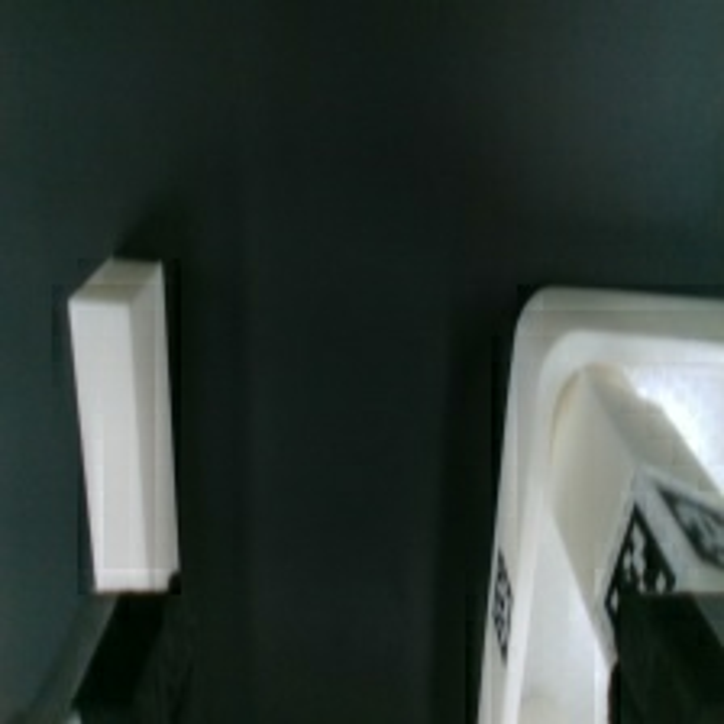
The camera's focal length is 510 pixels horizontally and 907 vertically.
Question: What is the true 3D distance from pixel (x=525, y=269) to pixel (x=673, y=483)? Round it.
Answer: 8 cm

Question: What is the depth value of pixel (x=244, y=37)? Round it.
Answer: 18 cm

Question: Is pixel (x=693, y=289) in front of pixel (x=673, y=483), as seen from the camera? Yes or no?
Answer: no

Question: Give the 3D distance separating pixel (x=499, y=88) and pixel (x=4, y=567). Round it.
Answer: 24 cm

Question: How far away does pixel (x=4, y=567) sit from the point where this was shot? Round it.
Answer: 23 cm

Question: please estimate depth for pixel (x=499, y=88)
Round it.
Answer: 19 cm

